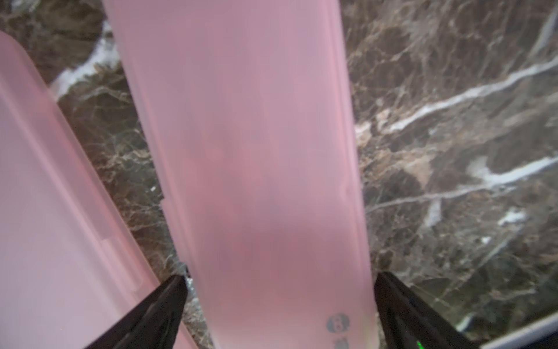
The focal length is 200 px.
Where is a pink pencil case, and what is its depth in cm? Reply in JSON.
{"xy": [235, 69], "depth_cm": 8.4}
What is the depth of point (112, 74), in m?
0.084
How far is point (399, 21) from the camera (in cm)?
8.3
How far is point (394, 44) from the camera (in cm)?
8.4
